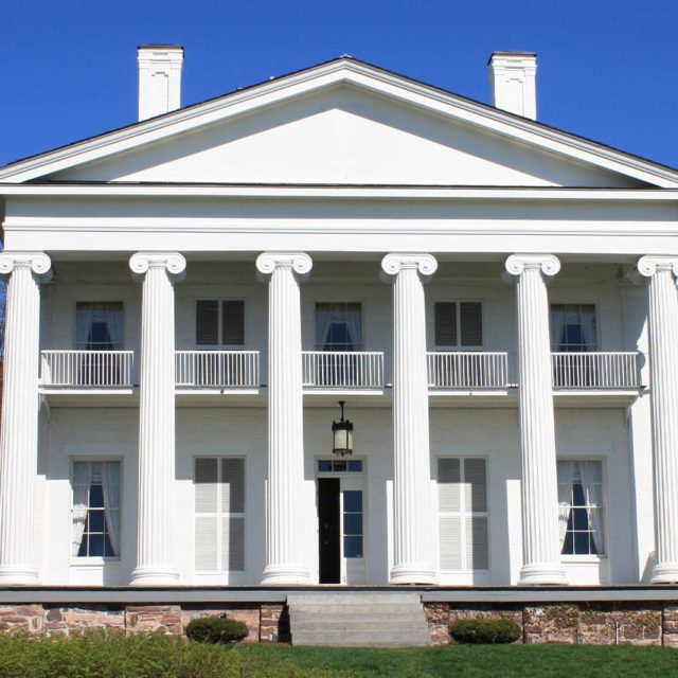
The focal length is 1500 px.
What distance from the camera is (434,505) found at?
33.8m

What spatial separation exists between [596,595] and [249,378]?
32.0ft

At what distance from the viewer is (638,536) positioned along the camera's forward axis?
33.7 m

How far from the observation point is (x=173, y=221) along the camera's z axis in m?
31.8

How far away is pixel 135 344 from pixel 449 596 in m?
10.5

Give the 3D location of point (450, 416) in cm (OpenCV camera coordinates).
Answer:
(256, 179, 3438)

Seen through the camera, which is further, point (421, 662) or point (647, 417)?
point (647, 417)

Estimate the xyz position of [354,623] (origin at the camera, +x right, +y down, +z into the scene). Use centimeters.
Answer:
(27, 506, 2664)

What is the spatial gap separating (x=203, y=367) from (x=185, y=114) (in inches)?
234

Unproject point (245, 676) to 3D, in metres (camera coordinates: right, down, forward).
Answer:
(-1.17, 4.22, 18.75)

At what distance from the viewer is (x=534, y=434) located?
3112 centimetres

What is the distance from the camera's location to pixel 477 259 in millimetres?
32438

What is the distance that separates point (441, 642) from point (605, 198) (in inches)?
413

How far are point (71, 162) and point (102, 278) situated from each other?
3.80m

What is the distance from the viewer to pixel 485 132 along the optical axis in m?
32.2

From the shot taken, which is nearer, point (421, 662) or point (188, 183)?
point (421, 662)

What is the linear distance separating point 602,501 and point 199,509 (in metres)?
9.16

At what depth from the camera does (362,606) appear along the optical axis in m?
27.8

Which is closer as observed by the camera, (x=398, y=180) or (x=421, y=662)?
(x=421, y=662)

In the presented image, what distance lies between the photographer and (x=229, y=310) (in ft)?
114

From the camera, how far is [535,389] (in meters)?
31.3
